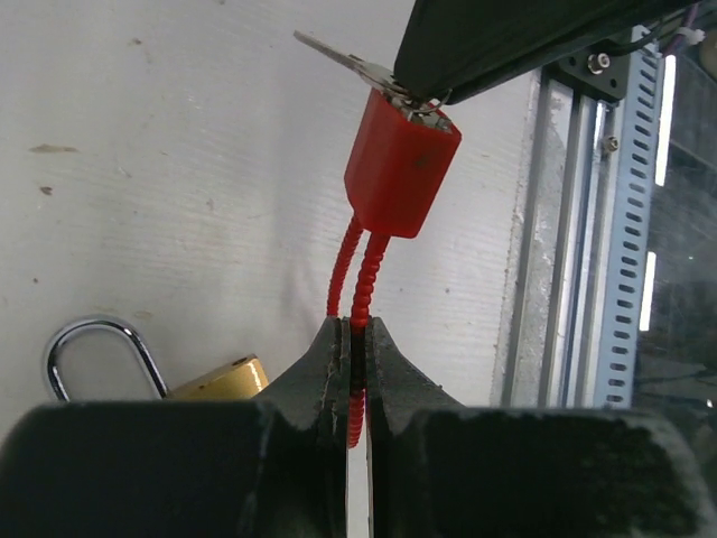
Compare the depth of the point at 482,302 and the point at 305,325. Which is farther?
The point at 482,302

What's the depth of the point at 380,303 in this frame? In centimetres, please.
22.7 cm

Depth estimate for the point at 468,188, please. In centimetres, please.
25.3 cm

